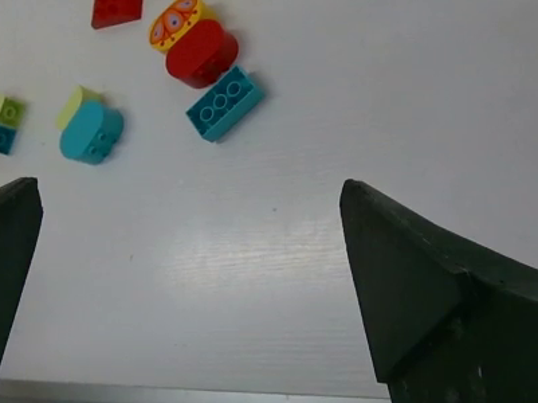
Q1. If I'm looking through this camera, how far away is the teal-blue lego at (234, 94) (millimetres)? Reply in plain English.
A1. The distance between the lens and the teal-blue lego at (234, 94) is 453 mm.

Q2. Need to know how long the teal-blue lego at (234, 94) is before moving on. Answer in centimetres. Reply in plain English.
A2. The object referred to as the teal-blue lego at (234, 94) is roughly 6.5 cm long.

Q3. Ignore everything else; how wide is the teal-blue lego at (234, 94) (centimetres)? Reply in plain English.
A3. Width-wise, the teal-blue lego at (234, 94) comes in at 3.8 cm.

